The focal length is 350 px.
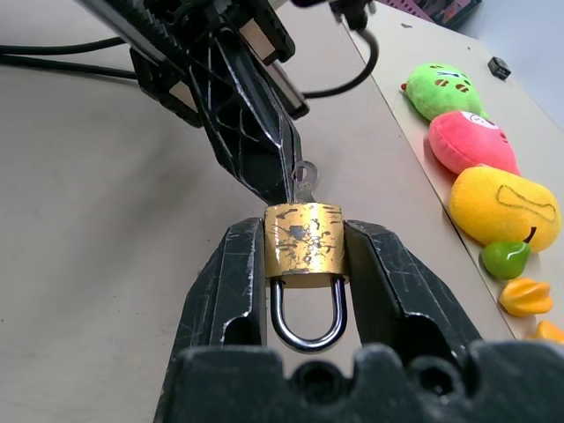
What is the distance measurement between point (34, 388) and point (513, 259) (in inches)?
11.92

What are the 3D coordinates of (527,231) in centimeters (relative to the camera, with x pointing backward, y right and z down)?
(-27.0, 19.4, 1.9)

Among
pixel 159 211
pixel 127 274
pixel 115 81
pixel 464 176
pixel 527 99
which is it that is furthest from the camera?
pixel 527 99

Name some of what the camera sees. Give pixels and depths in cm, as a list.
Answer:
- key (302, 176): 12.5 cm
- brass padlock (304, 248): 9.4 cm

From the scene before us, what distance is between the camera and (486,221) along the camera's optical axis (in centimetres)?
27.6

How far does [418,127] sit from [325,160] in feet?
0.51

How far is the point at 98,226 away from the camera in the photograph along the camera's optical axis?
0.18 meters

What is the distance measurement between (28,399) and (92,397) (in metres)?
0.02

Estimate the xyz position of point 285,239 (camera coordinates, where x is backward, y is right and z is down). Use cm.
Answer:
(-9.6, 0.2, 0.9)

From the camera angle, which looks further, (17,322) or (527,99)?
(527,99)

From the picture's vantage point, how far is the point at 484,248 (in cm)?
28.1

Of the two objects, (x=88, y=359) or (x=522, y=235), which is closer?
(x=88, y=359)

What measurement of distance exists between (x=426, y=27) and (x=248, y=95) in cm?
64.1

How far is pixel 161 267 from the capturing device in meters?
0.18

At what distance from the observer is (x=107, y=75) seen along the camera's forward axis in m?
0.25

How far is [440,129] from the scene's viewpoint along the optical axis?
0.34m

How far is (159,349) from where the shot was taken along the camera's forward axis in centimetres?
15.8

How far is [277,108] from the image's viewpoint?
0.12m
